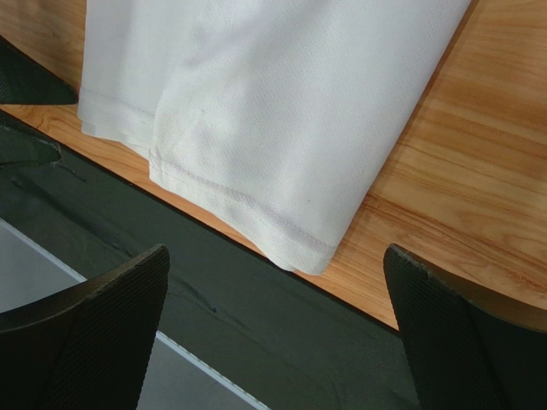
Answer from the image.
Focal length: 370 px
1. How close are the fingertips to the white cloth at [286, 80], distance-wise?
(A) 3.9 cm
(B) 7.9 cm
B
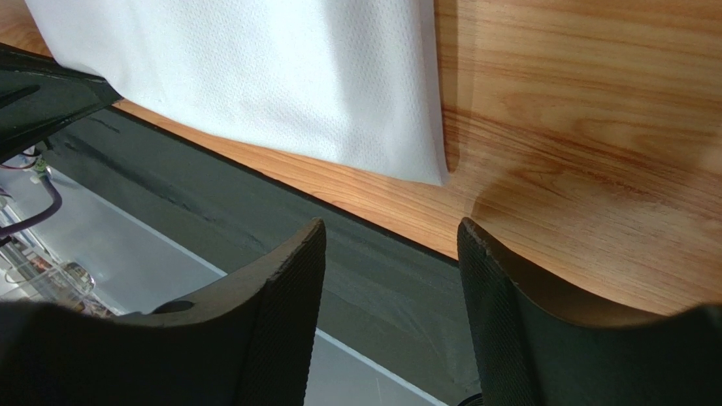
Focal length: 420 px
2. How close are the fingertips to the white cloth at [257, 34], distance-wise?
(A) 16.6 cm
(B) 71.0 cm
(C) 8.1 cm
(D) 34.4 cm
C
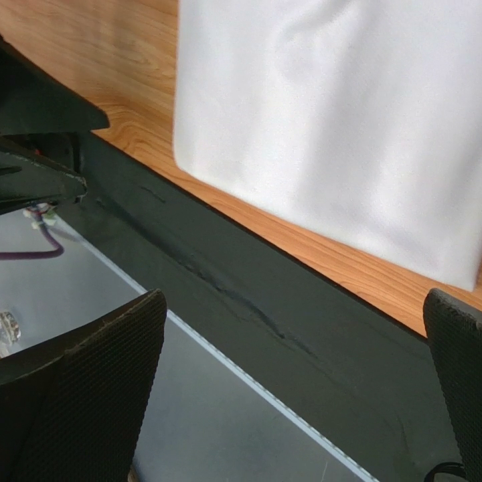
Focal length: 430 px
3. How close are the fingertips to the white cloth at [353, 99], distance-wise?
(A) 21.6 cm
(B) 10.7 cm
(C) 88.0 cm
(D) 43.6 cm
B
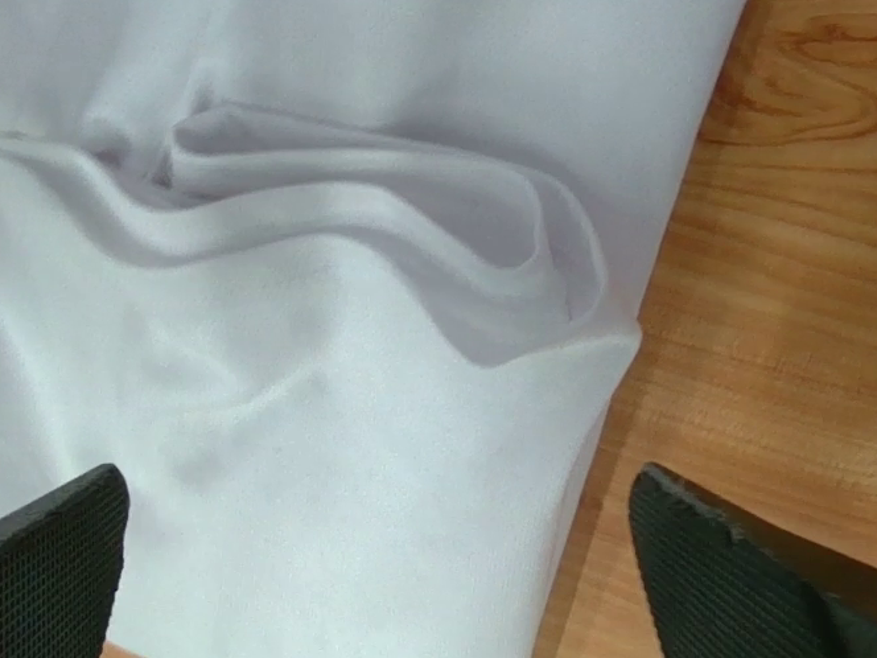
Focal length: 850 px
4. How close are the fingertips to the white cloth at [307, 119], distance-wise?
(A) 19.4 cm
(B) 2.0 cm
(C) 9.1 cm
(D) 4.3 cm
C
